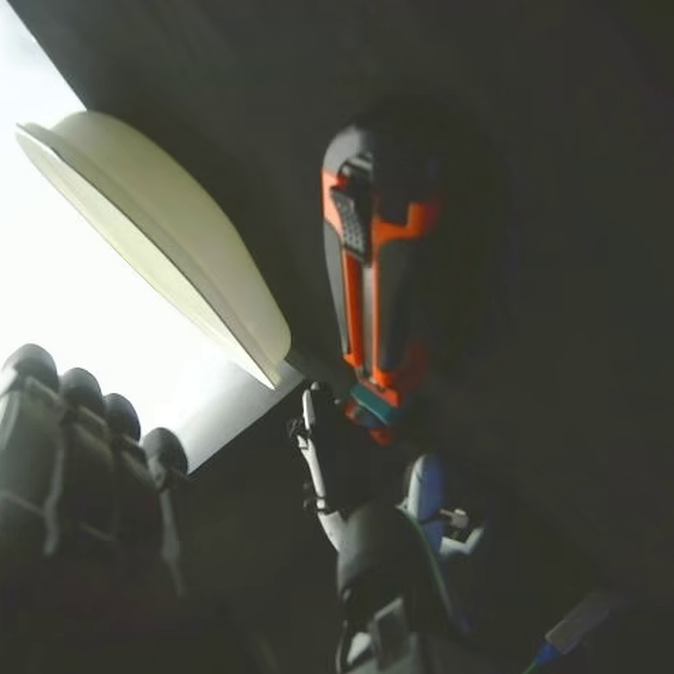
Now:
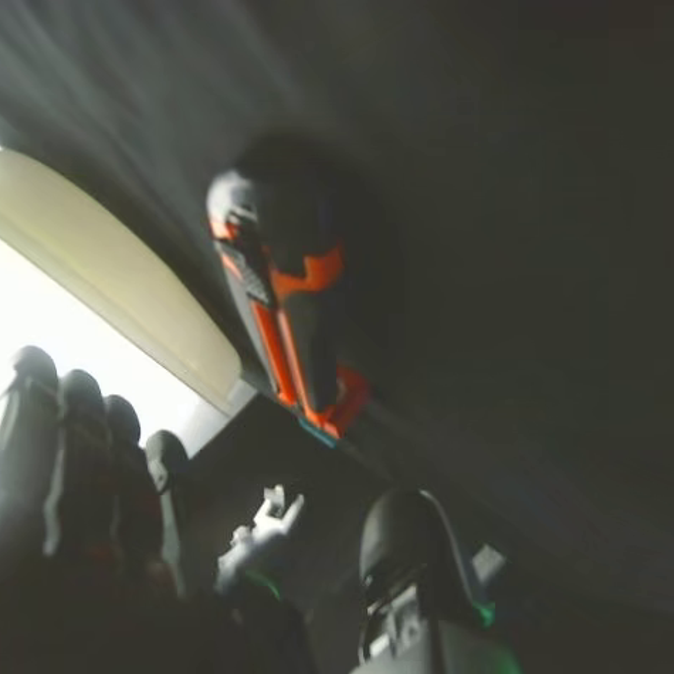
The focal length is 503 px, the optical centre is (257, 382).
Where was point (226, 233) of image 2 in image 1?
[337, 183]
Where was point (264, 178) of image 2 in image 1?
[386, 129]
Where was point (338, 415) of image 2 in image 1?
[400, 381]
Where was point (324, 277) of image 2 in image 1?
[424, 225]
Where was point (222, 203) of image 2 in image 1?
[340, 154]
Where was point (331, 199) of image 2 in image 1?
[442, 153]
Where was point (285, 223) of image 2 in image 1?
[399, 172]
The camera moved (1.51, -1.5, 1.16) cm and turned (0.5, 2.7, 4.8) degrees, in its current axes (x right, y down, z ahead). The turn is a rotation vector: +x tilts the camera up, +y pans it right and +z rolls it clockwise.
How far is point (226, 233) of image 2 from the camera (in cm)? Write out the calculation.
In image 1: (337, 183)
Lens distortion: small
Without the rotation = (337, 183) rotated by (-0.5, -2.7, -4.8) degrees = (296, 184)
Disparity in x = 296 - 226 = 70 px
Pixels from centre = 296 - 257 = 39 px
Depth = (focal length × move right - pixels from centre × move ahead) / disparity = (503 × 1.51 - 39 × 1.16) / 70 = (759.53 - 45.24) / 70 = 714.29 / 70 = 10.2 cm
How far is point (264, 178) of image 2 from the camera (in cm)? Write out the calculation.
In image 1: (386, 129)
Lens distortion: too large to triangulate
Depth by eye ≈ 8.4 cm
